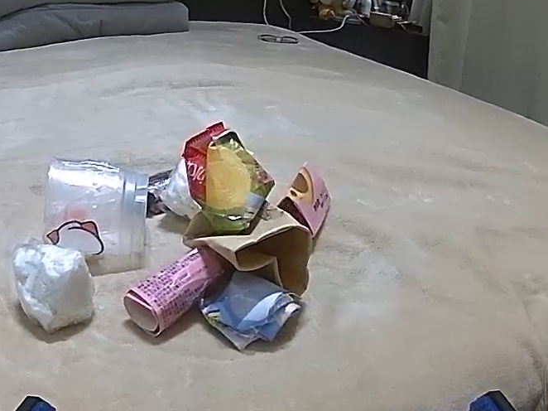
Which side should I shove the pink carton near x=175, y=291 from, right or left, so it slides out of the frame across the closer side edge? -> right
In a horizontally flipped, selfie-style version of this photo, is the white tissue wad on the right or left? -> right
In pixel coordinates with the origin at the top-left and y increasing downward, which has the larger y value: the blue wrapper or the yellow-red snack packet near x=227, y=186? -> the blue wrapper
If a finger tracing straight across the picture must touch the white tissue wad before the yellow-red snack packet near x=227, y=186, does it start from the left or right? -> left
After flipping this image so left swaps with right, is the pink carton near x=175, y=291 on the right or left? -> right
